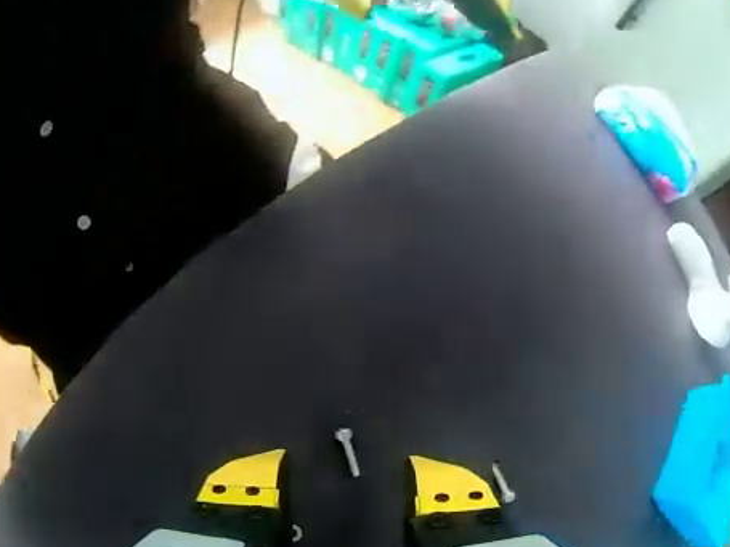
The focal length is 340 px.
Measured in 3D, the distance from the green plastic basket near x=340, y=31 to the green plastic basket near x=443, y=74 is 0.508 m.
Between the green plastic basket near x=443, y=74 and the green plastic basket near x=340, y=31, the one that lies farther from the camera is the green plastic basket near x=340, y=31.
